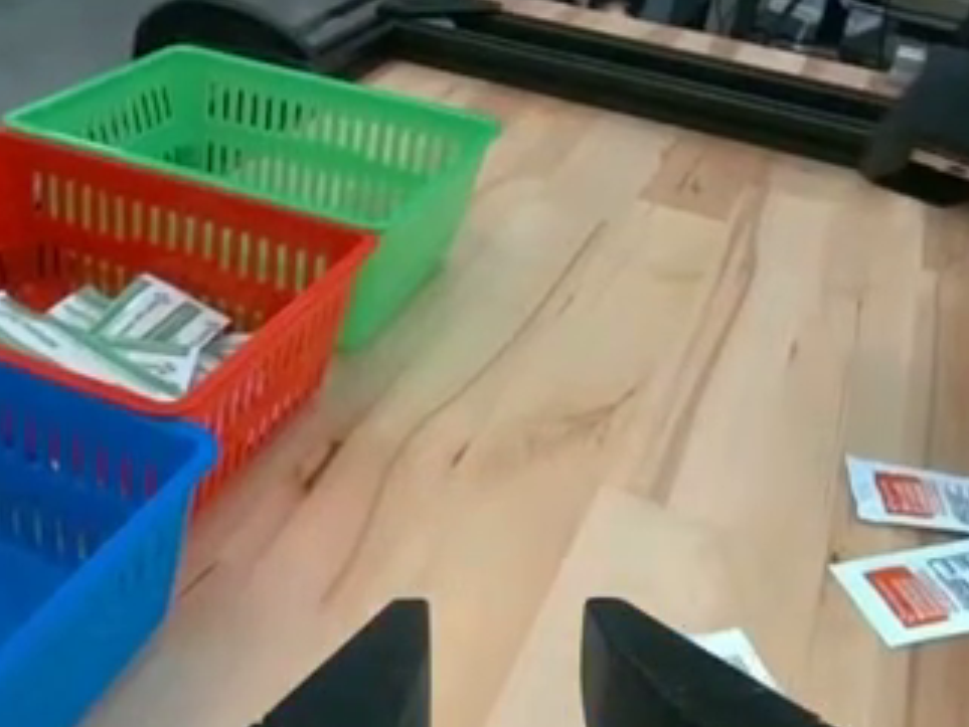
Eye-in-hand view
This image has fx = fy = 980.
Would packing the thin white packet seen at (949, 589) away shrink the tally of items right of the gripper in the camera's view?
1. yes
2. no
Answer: 1
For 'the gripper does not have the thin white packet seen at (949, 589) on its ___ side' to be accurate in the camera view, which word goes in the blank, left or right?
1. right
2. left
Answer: 2
